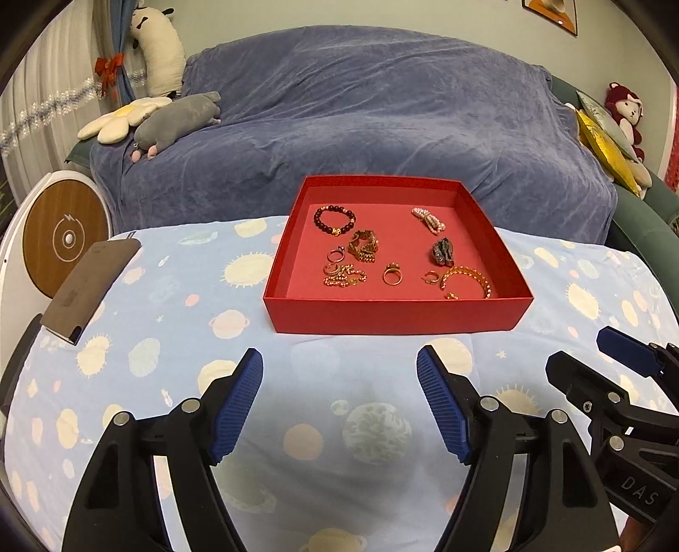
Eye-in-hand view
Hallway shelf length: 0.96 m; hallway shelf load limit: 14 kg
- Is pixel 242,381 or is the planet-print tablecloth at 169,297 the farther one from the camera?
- The planet-print tablecloth at 169,297.
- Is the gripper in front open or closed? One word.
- Open
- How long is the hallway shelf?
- The hallway shelf is 0.96 m long.
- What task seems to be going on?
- Picking up or sorting jewellery
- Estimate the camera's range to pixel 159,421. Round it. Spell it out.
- Six centimetres.
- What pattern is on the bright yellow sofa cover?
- The sofa cover isn't bright yellow; it's a plain greyish blue.
